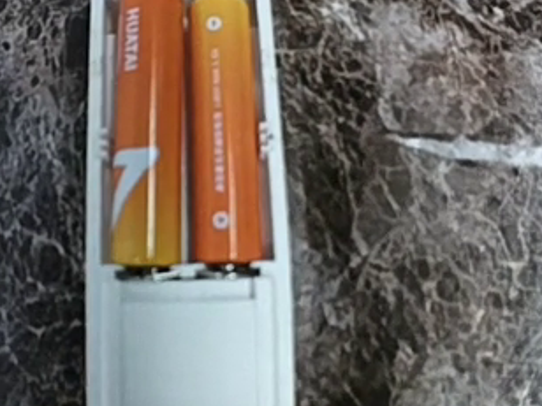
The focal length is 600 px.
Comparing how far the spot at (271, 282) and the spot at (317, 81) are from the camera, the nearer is the spot at (271, 282).
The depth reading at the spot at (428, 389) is 0.103 m.
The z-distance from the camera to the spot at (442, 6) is 0.111 m.
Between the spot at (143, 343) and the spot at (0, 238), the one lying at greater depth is the spot at (0, 238).
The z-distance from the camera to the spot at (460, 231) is 0.106 m.
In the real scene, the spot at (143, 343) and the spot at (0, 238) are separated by 0.053 m, point to point.
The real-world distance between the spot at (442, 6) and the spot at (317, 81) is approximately 0.029 m.
